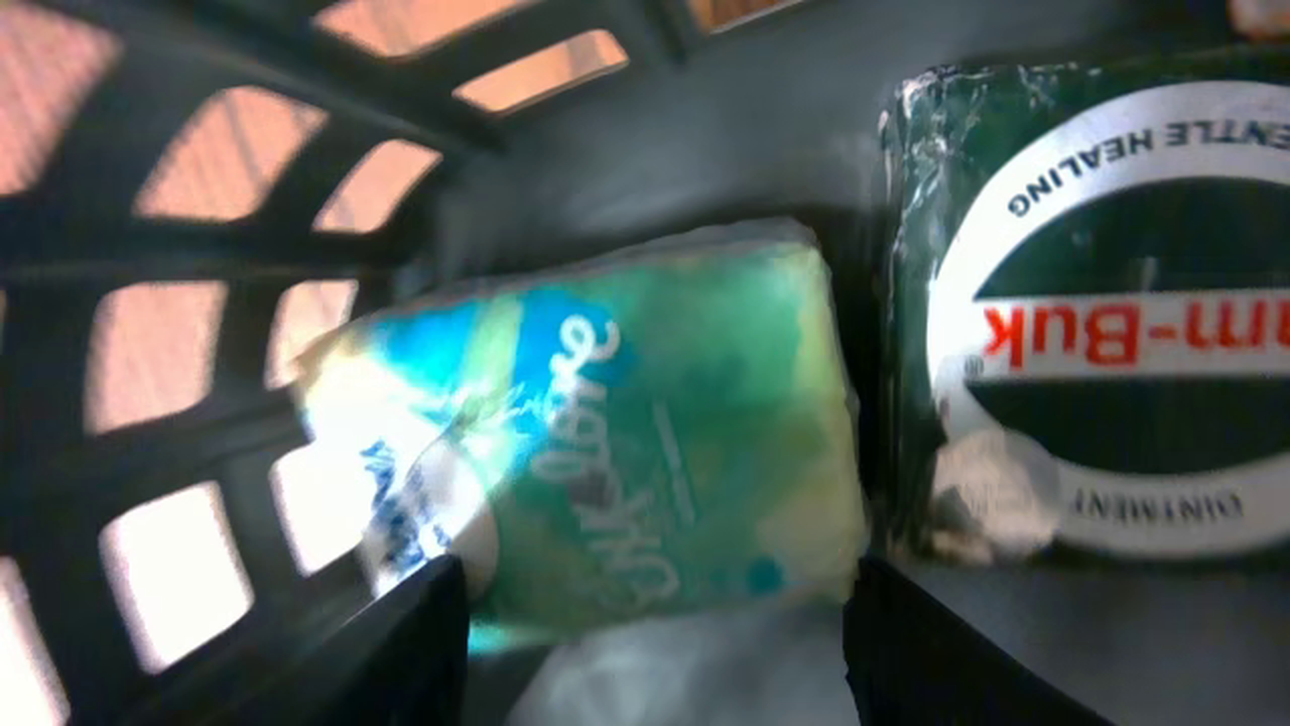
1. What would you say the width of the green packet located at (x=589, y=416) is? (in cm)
5.0
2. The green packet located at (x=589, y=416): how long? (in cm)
7.0
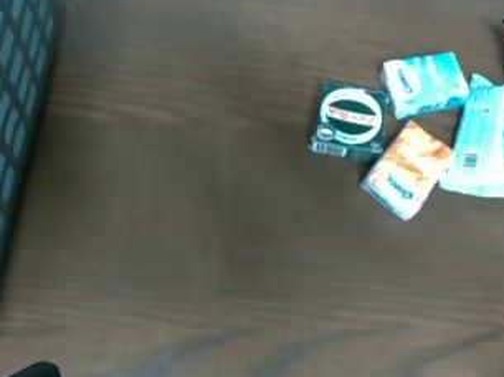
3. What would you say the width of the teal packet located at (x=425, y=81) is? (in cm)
7.3
